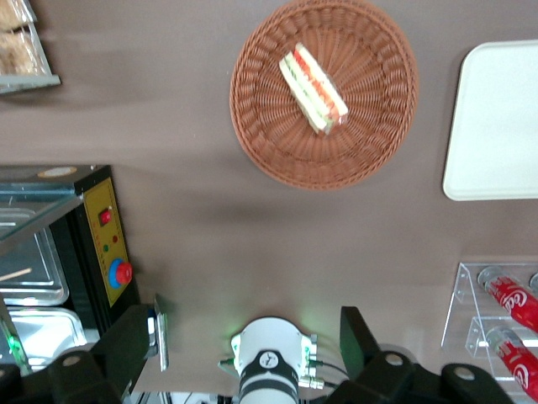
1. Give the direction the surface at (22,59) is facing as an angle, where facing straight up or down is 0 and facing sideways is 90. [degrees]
5
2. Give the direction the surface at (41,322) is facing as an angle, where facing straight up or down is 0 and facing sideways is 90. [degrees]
1
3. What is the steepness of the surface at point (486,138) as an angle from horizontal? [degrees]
0
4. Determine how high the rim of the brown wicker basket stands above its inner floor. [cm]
5
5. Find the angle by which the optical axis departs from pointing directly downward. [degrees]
22
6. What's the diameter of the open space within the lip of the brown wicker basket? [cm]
27
